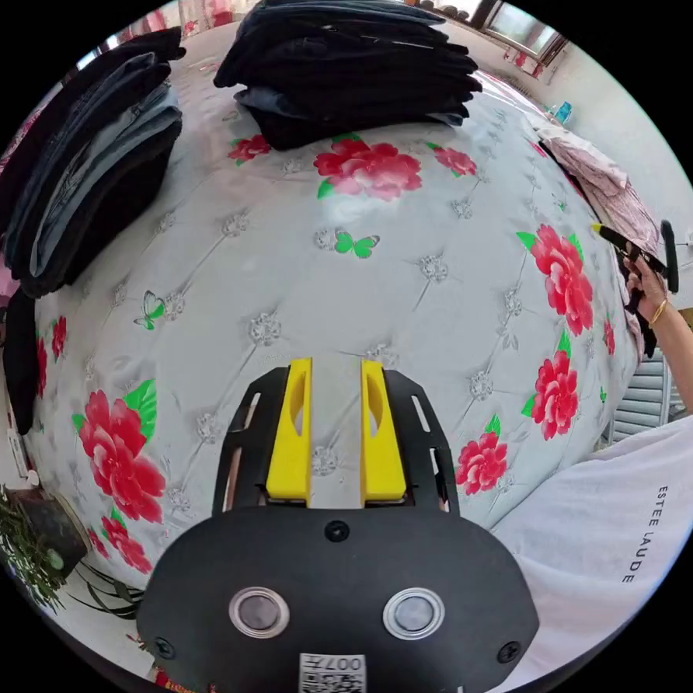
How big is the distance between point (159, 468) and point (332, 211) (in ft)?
1.26

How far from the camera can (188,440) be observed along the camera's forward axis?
0.19 m

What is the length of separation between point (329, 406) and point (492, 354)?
8.00 inches

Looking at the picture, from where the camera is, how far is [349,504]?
200 mm

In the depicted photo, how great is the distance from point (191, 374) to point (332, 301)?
17.4 cm

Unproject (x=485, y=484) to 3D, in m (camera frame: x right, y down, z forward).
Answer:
(0.180, 0.173, 0.211)

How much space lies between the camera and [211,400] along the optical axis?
0.20 m

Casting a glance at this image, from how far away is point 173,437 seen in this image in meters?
0.19

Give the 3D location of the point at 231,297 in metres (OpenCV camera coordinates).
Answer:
(-0.124, -0.054, 0.215)

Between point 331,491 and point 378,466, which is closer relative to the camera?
point 378,466

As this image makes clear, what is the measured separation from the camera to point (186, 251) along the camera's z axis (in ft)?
0.71

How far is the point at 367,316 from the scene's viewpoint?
224 mm

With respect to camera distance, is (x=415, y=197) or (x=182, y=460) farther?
(x=415, y=197)

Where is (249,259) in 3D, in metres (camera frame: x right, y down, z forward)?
(-0.108, -0.100, 0.222)

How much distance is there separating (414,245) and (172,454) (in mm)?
379

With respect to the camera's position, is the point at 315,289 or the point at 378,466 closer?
the point at 378,466

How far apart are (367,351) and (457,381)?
0.11 m

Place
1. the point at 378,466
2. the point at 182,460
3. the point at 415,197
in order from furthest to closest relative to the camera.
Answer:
the point at 415,197, the point at 182,460, the point at 378,466

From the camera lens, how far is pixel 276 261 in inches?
8.80

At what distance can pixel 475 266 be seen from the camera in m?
0.24

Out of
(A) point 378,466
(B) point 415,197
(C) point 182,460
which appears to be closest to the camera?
(A) point 378,466

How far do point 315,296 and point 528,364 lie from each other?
28.9 cm

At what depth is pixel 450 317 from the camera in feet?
0.76
